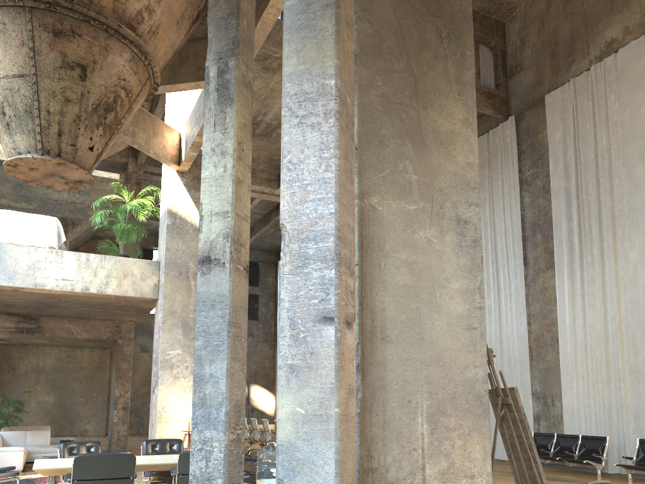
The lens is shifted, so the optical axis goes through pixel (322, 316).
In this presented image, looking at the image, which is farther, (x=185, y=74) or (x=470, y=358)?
(x=185, y=74)

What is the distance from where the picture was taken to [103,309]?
14.5 meters

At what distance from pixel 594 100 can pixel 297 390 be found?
477 inches

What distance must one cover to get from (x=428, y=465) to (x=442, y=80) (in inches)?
113

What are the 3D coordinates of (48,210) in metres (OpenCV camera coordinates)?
(-6.85, -2.65, 13.85)

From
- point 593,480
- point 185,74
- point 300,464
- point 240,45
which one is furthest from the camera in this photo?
point 593,480

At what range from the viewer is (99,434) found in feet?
79.3

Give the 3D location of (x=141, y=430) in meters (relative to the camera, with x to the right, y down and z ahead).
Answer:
(-8.26, 5.19, 25.24)

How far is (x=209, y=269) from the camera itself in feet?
14.8

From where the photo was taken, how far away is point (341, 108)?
2.92 meters

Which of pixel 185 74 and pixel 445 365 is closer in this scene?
pixel 445 365

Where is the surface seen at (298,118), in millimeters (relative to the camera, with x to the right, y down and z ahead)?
(-128, -1048, 2929)

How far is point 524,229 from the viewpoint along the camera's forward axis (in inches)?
540

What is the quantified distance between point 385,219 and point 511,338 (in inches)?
421

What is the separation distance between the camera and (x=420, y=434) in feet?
12.2

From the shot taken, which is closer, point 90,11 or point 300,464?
point 300,464

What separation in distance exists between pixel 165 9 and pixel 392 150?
327 centimetres

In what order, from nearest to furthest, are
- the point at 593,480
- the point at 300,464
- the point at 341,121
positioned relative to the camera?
the point at 300,464
the point at 341,121
the point at 593,480

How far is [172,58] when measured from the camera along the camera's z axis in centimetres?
633

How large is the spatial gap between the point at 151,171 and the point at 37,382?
11.3 m

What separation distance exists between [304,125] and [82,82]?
3.34 m

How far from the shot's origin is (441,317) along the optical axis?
3.94 metres

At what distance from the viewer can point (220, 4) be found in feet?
16.0
